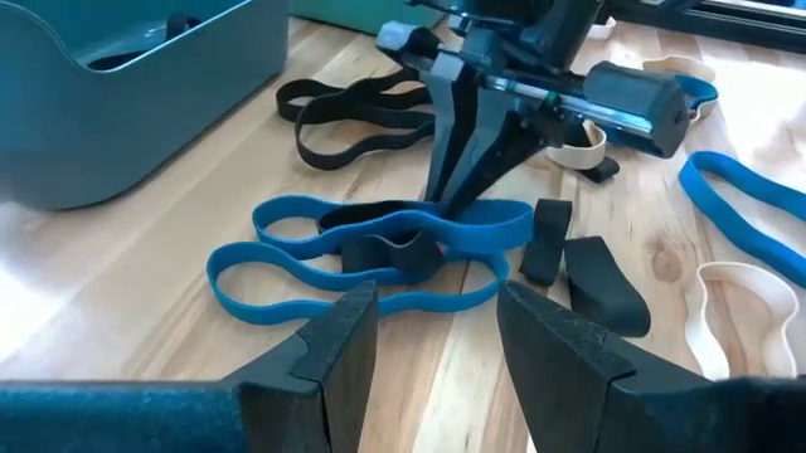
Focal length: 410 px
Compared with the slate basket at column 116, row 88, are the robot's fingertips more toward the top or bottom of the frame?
Bottom

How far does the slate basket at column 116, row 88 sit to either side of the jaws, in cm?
Left: 15.6 cm

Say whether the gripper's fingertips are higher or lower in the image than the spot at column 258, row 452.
Higher

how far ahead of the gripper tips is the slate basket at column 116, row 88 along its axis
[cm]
11.9 cm

